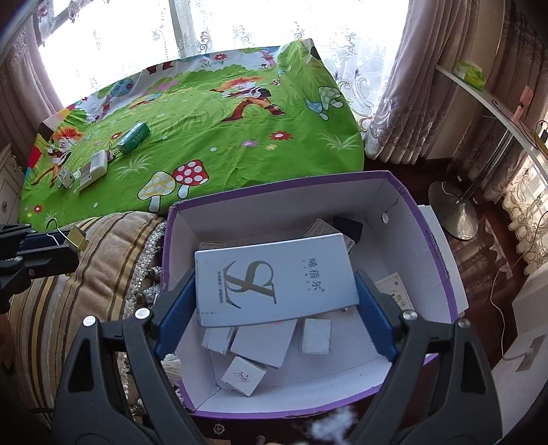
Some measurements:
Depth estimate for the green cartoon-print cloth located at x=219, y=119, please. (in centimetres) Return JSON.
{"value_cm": 35.6}

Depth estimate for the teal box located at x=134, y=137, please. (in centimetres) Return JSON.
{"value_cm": 31.8}

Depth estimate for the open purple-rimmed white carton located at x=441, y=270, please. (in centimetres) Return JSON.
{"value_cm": 18.3}

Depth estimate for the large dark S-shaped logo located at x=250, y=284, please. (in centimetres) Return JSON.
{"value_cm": 9.9}

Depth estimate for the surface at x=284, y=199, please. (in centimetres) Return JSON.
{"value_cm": 27.3}

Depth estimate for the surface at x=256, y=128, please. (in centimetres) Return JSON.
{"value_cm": 33.8}

